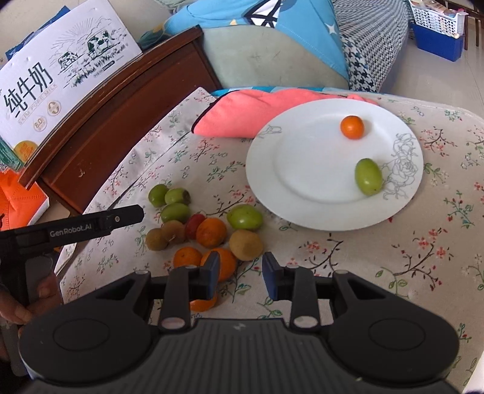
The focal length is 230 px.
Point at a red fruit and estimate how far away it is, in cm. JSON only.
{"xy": [195, 226], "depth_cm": 24.0}
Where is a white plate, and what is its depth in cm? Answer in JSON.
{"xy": [302, 169], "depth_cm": 24.2}
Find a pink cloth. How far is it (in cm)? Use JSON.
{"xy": [242, 111], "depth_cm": 33.6}
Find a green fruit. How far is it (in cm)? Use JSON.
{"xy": [367, 176], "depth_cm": 17.8}
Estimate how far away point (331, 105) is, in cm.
27.5
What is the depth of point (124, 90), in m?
0.359
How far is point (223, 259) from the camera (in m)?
0.194
